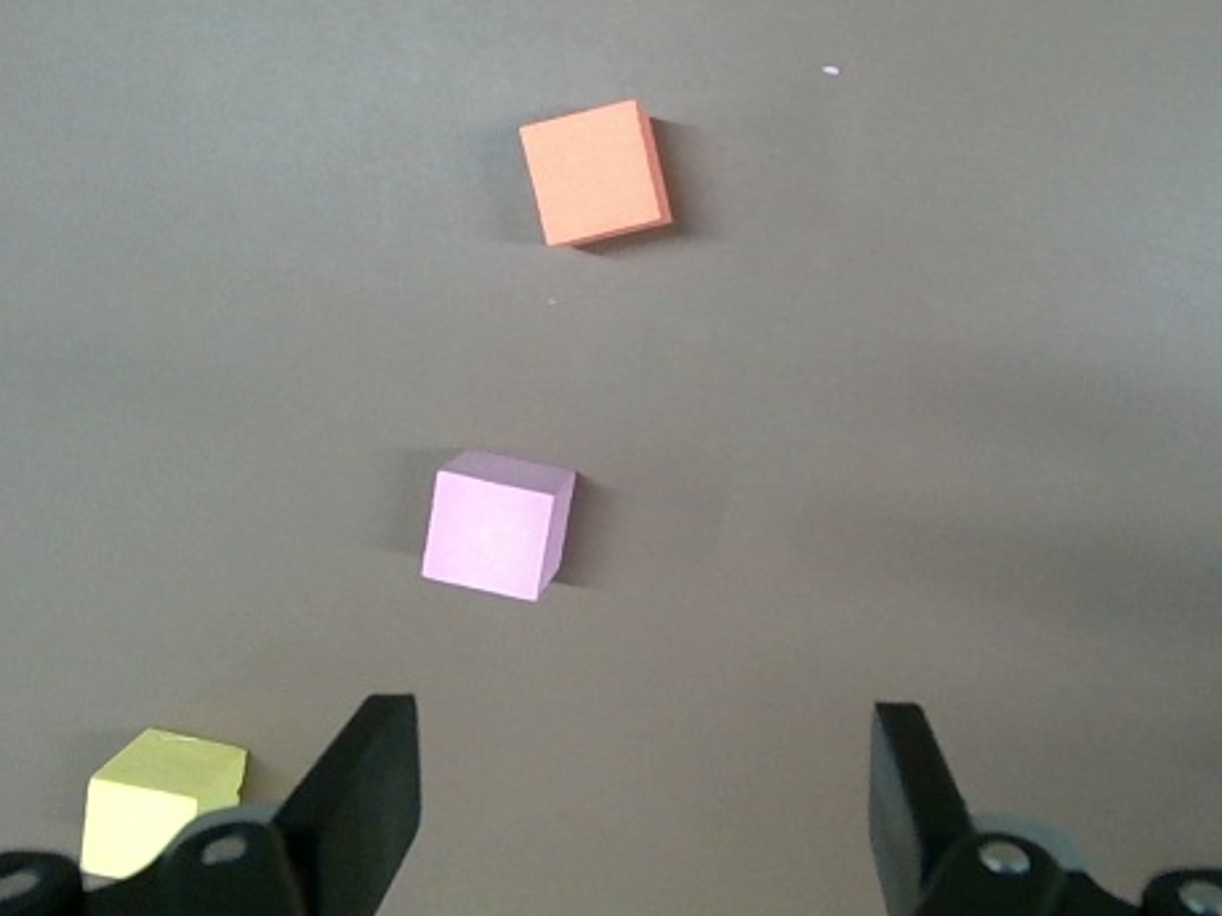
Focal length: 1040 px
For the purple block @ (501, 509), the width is 7.0 cm.
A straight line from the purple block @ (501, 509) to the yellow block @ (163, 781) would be 26.7 cm long.
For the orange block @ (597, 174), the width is 6.2 cm.
